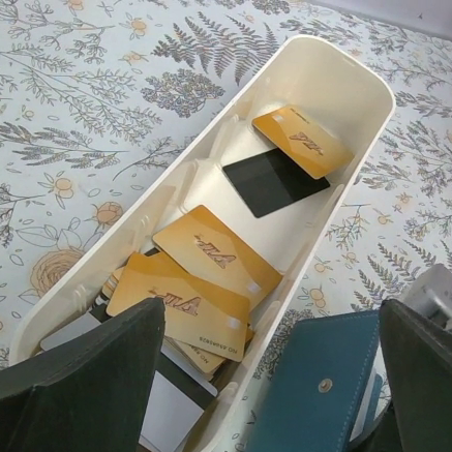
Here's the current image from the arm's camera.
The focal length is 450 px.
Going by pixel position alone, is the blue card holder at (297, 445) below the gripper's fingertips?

Yes.

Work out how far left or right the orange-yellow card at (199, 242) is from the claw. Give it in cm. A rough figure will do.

6 cm left.

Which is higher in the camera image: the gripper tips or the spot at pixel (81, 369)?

The gripper tips.

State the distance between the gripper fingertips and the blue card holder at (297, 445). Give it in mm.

130 mm.

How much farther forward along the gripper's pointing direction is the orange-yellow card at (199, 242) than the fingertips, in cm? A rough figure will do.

13 cm.

